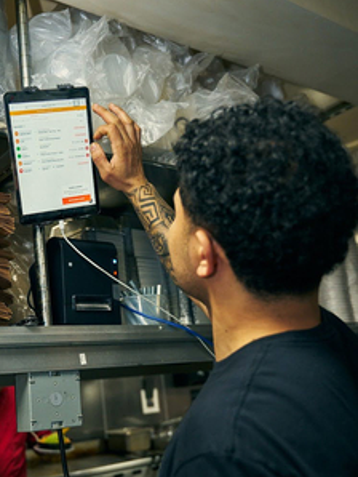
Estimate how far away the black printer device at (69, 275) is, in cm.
152.6
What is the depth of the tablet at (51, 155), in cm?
146.0
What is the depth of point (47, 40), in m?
1.671
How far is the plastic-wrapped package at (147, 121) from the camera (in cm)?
168.7
